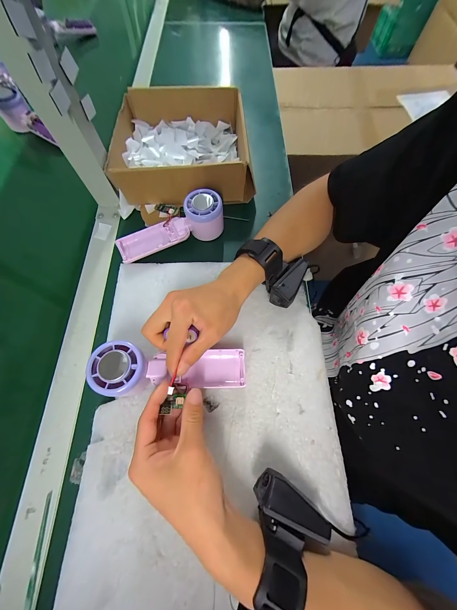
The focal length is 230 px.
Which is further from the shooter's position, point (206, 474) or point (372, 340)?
point (372, 340)

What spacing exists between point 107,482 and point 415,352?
0.329 m

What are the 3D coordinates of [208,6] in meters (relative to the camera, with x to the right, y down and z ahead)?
(-0.060, -0.896, 0.680)

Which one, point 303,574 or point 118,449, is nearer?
point 303,574

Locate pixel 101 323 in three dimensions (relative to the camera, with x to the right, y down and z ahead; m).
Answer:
(-0.176, 0.026, 0.316)

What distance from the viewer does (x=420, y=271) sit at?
19.5 centimetres

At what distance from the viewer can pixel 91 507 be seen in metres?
0.233

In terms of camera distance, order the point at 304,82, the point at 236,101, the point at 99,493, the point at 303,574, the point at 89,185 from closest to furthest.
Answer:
the point at 303,574 → the point at 99,493 → the point at 89,185 → the point at 236,101 → the point at 304,82

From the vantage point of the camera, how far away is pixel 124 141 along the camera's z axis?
1.299ft

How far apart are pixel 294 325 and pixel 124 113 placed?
46.7 centimetres

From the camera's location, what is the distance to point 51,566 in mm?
216

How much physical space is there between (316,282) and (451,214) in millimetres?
339

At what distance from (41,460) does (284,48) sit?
136.8cm

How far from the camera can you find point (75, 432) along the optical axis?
26.8 centimetres

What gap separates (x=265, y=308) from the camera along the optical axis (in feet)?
1.035

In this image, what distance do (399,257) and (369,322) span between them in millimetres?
65

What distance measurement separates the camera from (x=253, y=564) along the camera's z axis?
170 millimetres

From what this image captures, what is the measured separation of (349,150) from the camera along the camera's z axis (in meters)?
0.728

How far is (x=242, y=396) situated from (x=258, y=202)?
32.1 cm

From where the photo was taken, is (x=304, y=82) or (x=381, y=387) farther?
(x=304, y=82)

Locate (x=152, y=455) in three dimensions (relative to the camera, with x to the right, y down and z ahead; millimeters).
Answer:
(-66, 131, 197)

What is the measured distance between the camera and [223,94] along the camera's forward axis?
40.9cm

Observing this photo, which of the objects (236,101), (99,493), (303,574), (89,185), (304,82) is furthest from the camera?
(304,82)
